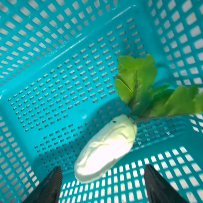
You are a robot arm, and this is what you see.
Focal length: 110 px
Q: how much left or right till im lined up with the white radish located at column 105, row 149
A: right by 0.6 centimetres
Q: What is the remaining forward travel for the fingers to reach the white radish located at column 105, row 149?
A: 4.8 centimetres
